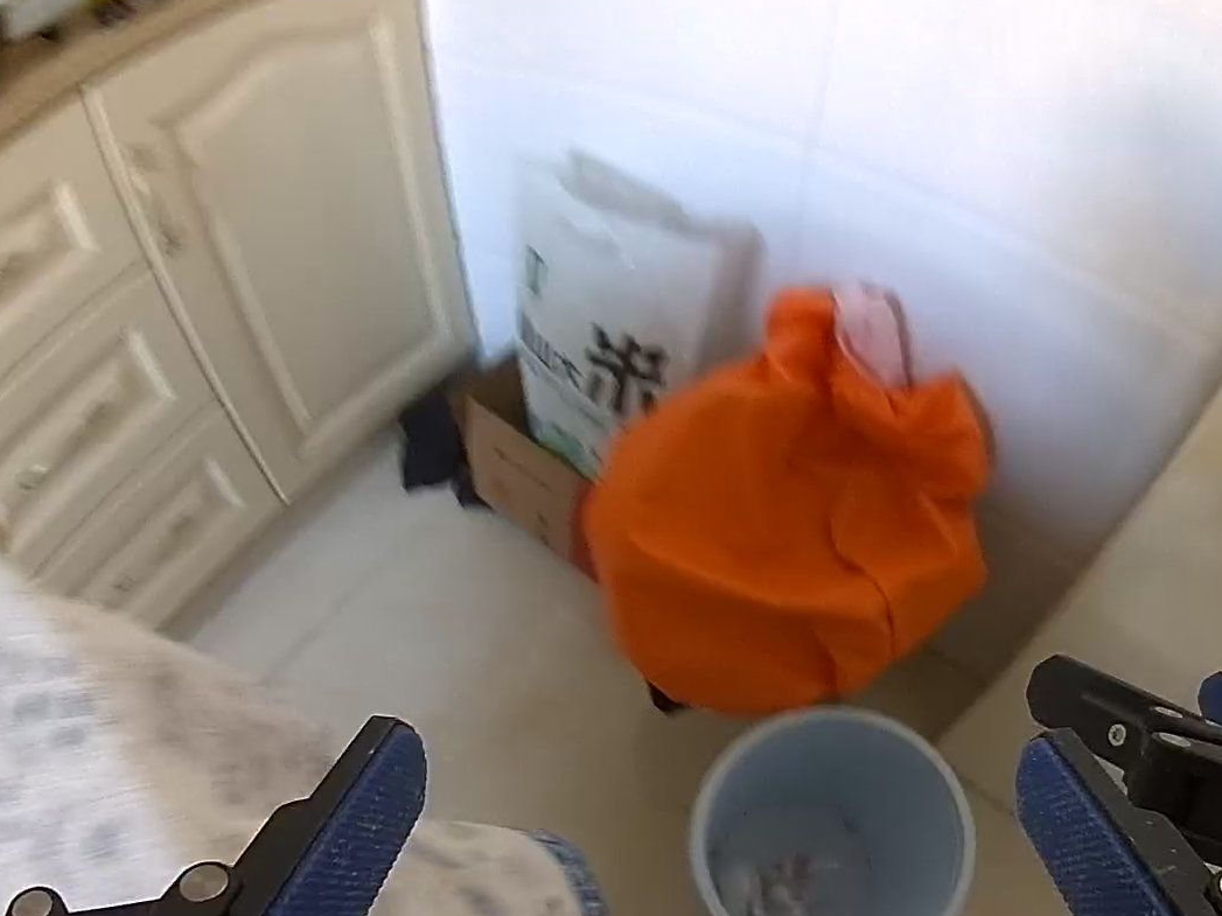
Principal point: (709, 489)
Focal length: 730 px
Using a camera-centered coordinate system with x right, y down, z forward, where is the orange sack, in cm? (5.4, 1.1, 60.4)
